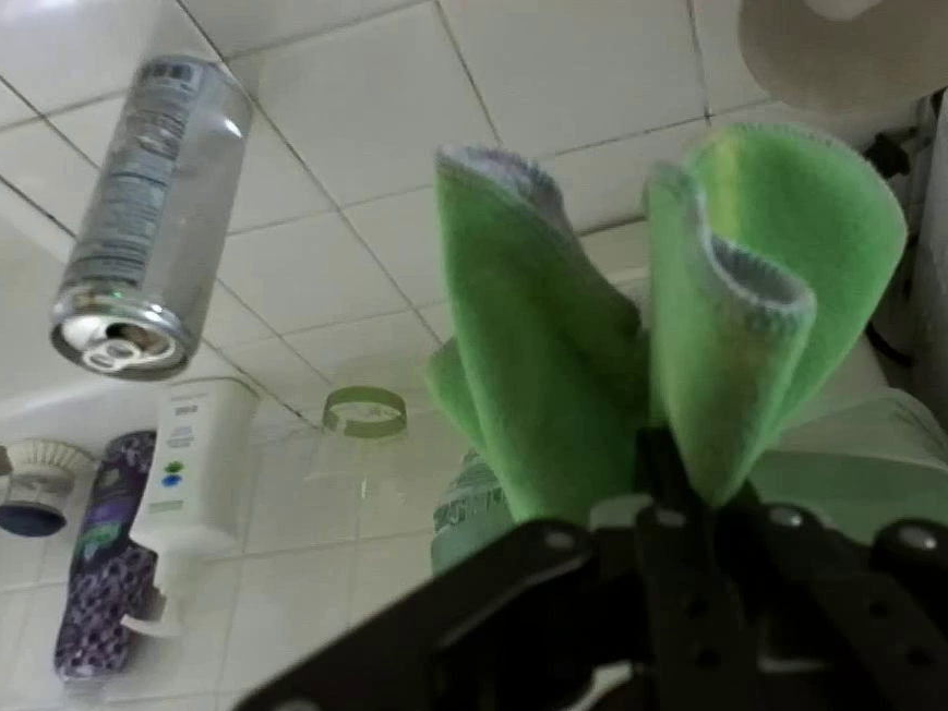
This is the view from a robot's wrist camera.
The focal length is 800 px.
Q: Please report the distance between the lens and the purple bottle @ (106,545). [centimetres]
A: About 67.7 cm.
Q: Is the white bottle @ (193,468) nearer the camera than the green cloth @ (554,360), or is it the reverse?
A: The green cloth.
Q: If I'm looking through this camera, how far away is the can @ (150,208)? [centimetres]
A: About 33.2 cm.
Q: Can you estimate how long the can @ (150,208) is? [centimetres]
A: About 15.6 cm.
